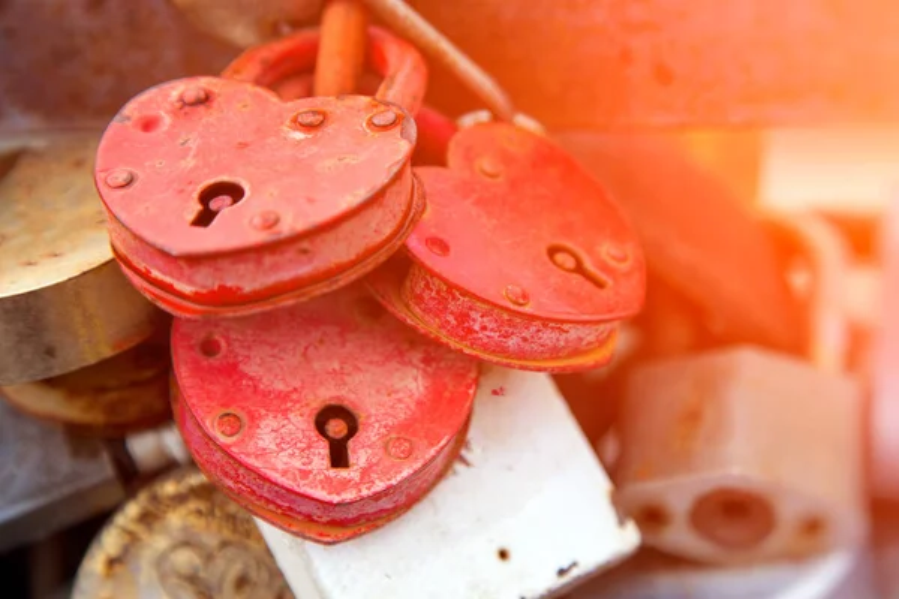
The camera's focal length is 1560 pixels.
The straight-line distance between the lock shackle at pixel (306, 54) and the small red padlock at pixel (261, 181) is 6 cm.
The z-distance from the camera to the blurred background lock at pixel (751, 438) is 37 cm.
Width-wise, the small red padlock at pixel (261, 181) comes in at 5 cm.
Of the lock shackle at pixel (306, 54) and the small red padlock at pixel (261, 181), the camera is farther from the lock shackle.
